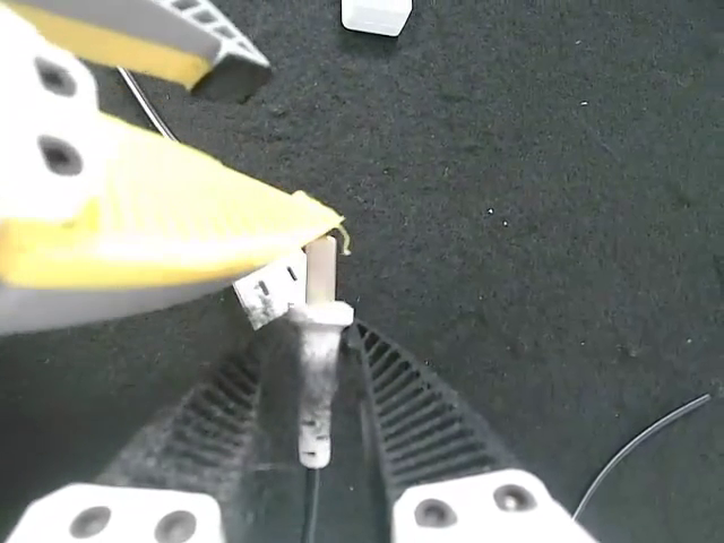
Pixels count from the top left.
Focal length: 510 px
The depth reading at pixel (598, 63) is 11 inches.
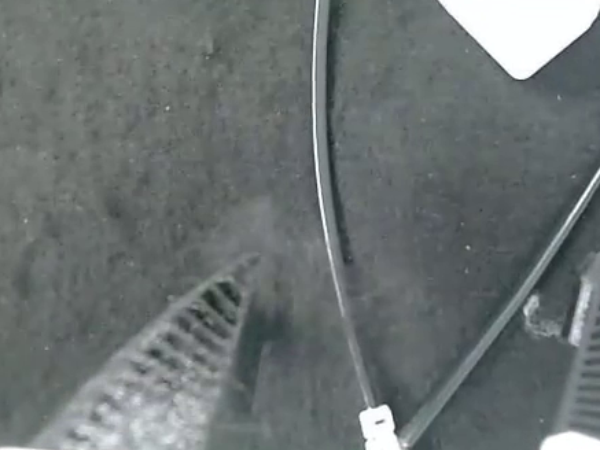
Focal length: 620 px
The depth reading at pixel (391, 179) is 7 inches.
